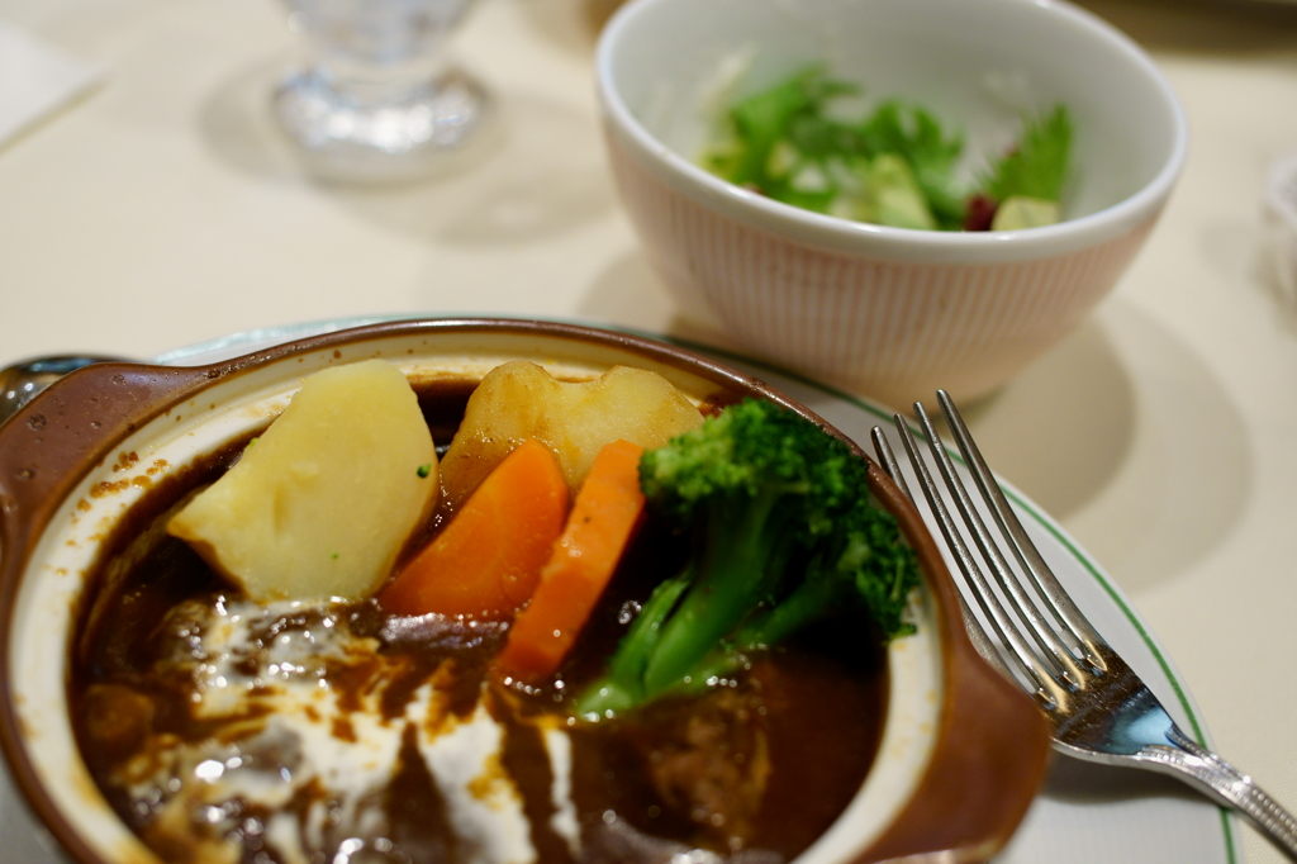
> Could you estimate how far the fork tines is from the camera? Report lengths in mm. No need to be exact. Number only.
217
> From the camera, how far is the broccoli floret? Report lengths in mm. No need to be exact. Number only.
198
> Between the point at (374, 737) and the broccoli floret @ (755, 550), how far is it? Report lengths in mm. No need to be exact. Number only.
62
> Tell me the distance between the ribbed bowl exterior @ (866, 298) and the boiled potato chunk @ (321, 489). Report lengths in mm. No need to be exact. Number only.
110
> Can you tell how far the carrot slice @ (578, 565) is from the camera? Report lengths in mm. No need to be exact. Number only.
190
